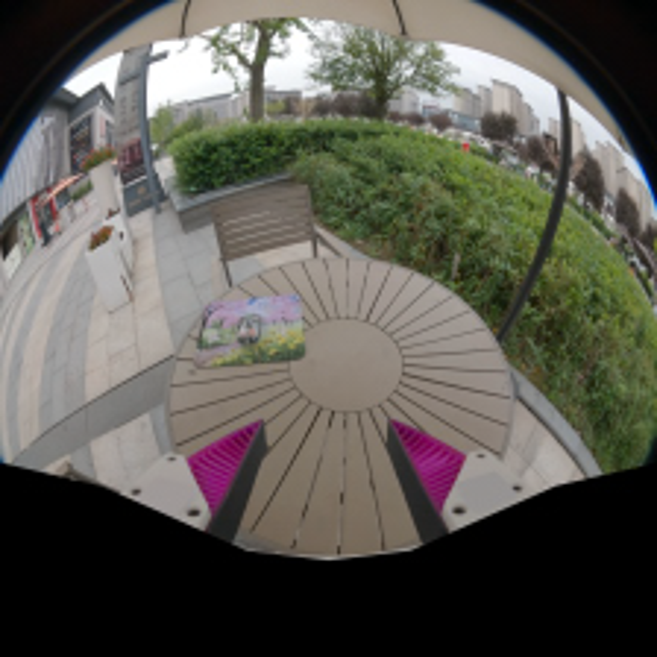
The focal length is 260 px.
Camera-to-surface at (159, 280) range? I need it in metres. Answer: 2.07
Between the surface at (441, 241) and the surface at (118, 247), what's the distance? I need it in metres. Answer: 2.98
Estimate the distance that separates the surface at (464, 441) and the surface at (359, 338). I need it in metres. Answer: 0.34
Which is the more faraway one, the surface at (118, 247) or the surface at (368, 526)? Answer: surface at (118, 247)
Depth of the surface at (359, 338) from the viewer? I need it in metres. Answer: 0.61
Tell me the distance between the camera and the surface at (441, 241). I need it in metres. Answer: 1.92
